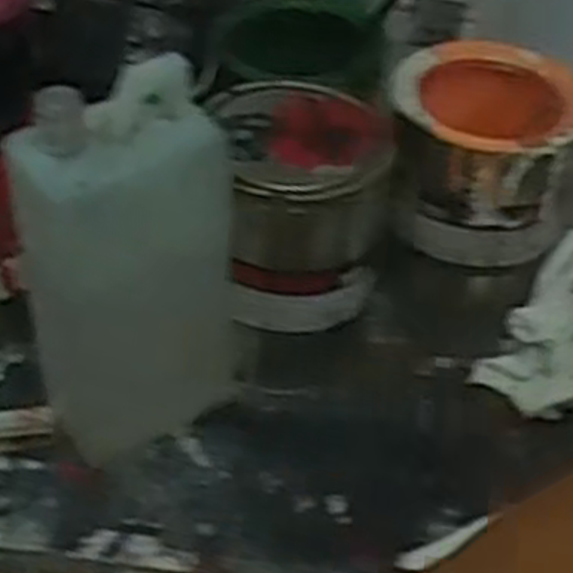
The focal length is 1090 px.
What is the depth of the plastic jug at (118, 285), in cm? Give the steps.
Opposite edges: (55, 85), (116, 458)
Real size ≈ 19.3 cm
Size in the image = √((116 - 55)² + (458 - 85)²) = 378 px
Depth = focal length · real size / size in the image = 1090 · 19.3 / 378 = 55.7 cm
